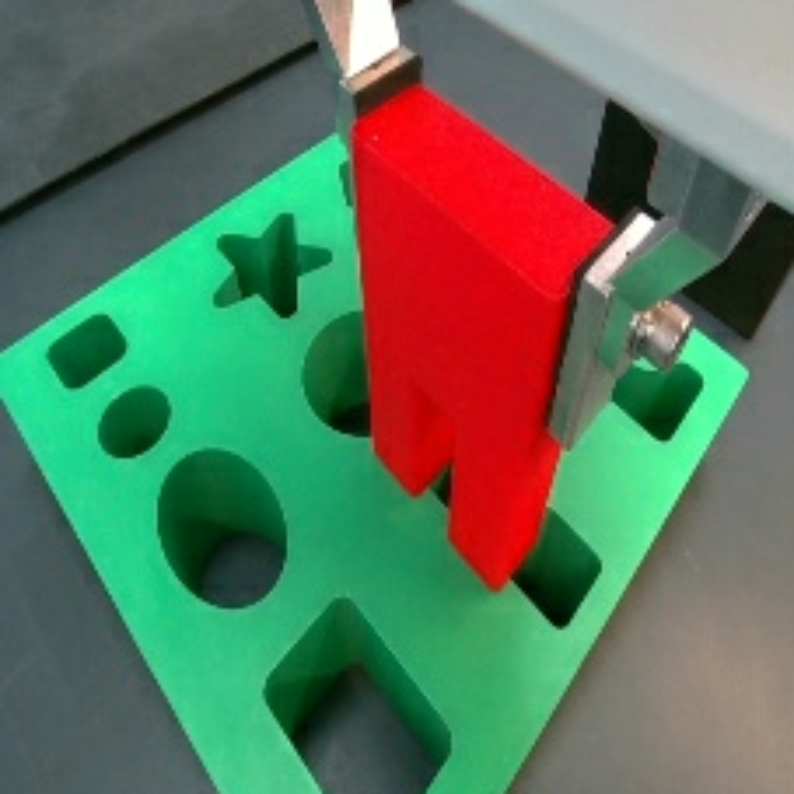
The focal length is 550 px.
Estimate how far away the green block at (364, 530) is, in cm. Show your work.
True size ≈ 24.1 cm
Edge pixels: (34, 337), (583, 658)
Size in the image = √((583 - 34)² + (658 - 337)²) = 636 px
Depth = focal length × true size / size in the image = 550 × 24.1 / 636 = 20.8 cm
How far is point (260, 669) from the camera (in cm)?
17.1
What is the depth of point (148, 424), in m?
0.233
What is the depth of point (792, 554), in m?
0.254
